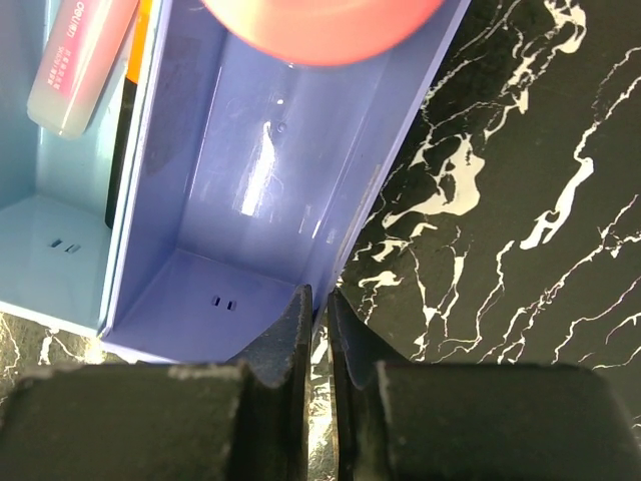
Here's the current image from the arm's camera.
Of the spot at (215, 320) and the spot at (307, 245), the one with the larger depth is the spot at (307, 245).
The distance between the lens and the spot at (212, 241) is 19.9cm.
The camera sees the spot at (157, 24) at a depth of 10.5cm.
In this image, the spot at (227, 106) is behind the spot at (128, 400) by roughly 14.3cm.
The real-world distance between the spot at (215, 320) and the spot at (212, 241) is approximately 4.9cm.
